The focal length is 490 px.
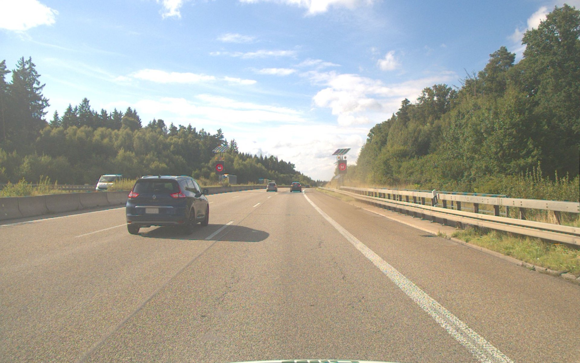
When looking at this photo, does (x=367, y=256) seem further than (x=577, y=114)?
No

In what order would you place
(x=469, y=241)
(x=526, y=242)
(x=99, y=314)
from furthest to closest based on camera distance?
(x=469, y=241)
(x=526, y=242)
(x=99, y=314)

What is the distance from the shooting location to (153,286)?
7.29 m

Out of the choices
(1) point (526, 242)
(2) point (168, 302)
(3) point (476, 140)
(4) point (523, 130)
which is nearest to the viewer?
(2) point (168, 302)

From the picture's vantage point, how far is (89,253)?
10406 mm

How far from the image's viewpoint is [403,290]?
7.09 metres

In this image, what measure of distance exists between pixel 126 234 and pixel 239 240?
12.0 feet

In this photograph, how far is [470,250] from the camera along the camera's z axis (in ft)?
38.2

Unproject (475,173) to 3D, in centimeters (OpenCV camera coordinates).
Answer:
(2228, -58, 6003)

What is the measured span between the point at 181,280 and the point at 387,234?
874cm

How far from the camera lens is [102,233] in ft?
47.2

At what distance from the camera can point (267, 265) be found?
913 centimetres

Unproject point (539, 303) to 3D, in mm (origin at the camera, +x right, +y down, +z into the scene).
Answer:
(3218, 1571, 6420)

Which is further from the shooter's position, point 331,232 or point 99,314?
point 331,232

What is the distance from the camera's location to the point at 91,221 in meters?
18.3

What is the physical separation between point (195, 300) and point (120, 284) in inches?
64.0

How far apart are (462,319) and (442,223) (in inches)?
493

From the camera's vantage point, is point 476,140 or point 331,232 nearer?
point 331,232

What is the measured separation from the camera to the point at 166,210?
1201cm

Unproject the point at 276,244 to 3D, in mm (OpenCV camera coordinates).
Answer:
(-463, 1585, 12304)

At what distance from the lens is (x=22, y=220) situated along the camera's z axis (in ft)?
61.3

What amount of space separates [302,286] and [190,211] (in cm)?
721

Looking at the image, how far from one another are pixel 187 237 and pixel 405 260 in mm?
6446
